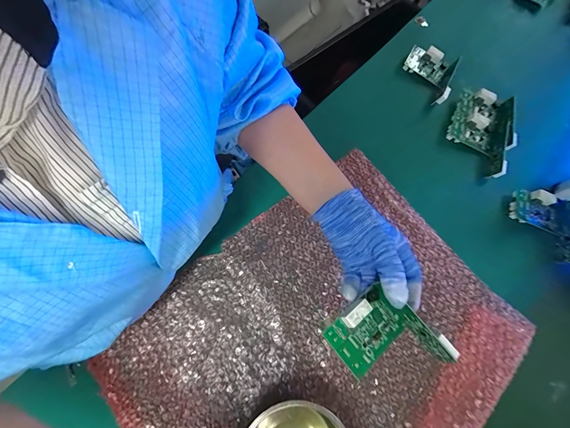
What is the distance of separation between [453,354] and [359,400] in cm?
15.1

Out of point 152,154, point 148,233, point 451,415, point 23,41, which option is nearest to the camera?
point 23,41

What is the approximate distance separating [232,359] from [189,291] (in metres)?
0.105

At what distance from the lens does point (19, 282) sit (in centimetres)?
16.6

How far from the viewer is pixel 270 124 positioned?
353 millimetres

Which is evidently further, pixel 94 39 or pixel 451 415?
pixel 451 415

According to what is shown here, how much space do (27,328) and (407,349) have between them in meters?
0.402

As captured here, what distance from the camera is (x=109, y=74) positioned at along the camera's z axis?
15.7 centimetres

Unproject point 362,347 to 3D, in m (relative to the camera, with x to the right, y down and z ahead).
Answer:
(0.079, 0.136, 0.296)

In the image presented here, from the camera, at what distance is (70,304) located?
0.641 ft

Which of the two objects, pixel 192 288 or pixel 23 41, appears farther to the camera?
pixel 192 288

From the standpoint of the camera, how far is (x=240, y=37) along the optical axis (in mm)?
266

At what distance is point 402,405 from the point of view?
14.39 inches

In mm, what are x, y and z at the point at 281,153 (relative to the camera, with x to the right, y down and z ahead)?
(-4, -72, 345)

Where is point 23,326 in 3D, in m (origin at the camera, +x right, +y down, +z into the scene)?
(-0.161, 0.069, 0.179)

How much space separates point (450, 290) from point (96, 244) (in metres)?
0.436

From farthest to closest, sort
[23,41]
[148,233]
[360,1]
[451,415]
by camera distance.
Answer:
[360,1], [451,415], [148,233], [23,41]

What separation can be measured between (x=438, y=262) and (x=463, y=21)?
0.789 metres

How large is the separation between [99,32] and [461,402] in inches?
19.11

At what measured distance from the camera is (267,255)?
1.366ft

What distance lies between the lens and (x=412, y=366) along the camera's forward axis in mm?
385

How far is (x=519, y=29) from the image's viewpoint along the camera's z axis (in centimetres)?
65.1

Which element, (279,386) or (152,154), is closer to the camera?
(152,154)
